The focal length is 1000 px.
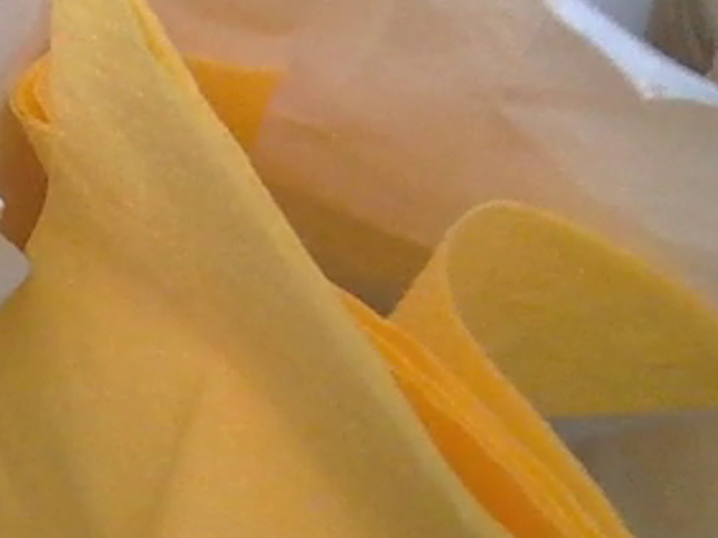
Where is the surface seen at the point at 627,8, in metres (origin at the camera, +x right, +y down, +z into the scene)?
(0.102, -0.100, 0.393)

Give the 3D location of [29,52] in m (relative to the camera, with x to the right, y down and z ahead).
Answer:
(-0.038, -0.025, 0.112)

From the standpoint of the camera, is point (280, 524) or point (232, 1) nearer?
point (280, 524)

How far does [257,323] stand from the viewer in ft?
0.29

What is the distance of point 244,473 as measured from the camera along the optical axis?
97mm

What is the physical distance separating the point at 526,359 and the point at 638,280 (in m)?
0.02

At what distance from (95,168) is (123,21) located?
0.02 metres

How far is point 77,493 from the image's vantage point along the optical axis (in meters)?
0.12

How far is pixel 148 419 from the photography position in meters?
0.11

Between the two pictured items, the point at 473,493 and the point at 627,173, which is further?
the point at 627,173

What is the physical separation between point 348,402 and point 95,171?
0.113 ft

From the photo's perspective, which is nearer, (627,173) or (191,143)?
(191,143)

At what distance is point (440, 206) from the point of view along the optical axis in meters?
0.14

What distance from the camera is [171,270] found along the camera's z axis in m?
0.10

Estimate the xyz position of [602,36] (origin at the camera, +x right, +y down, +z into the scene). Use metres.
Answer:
(0.024, -0.023, 0.101)

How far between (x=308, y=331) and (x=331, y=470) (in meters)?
0.01

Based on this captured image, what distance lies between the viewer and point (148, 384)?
0.349ft

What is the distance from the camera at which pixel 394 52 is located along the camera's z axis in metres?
0.12

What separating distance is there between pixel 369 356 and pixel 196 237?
0.02m

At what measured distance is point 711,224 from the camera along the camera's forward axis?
110 mm

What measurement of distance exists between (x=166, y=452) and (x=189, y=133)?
1.53 inches
